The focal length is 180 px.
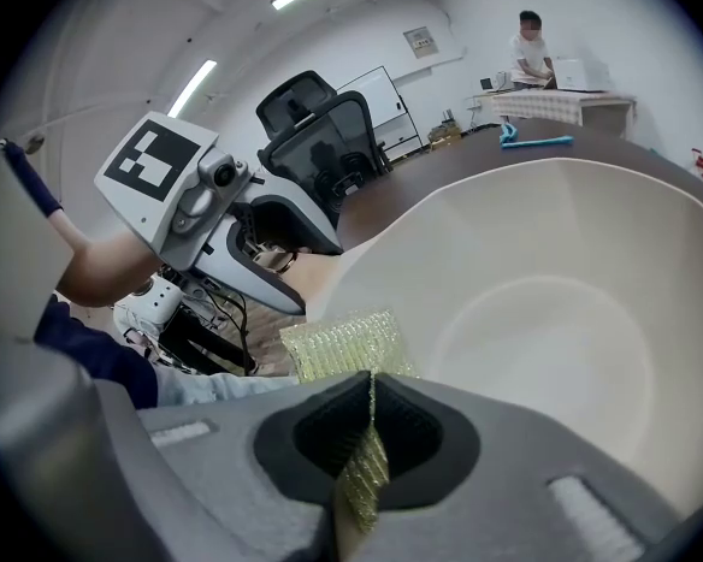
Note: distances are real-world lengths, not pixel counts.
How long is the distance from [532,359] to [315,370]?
163 mm

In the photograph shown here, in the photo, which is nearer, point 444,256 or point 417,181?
point 444,256

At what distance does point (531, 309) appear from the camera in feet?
0.381

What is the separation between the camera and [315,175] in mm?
826

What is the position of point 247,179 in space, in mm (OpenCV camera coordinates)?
(-100, -96, 151)

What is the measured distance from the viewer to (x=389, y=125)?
8.811 feet

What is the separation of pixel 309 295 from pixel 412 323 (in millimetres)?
95

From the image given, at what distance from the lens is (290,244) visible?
0.643ft

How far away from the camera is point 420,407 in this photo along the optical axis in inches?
2.51

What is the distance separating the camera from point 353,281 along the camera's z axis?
0.472ft

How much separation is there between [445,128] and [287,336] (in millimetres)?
4121

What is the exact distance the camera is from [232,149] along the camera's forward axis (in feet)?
10.236

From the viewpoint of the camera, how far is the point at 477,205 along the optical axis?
0.446 feet

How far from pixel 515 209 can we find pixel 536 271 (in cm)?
6.2

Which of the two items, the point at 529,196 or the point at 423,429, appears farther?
the point at 529,196

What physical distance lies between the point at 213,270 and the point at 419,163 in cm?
61.8

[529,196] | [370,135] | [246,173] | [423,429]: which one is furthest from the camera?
[370,135]

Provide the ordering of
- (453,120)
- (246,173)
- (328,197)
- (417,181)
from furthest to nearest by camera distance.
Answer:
(453,120), (328,197), (417,181), (246,173)

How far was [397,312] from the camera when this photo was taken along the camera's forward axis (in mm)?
158

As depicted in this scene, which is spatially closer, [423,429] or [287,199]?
[423,429]

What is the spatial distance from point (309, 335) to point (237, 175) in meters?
0.149

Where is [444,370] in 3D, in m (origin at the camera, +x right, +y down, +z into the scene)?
(0.080, 0.078, 0.137)

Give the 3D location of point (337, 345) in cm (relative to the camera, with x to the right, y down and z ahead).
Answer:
(-0.9, 4.2, 11.5)
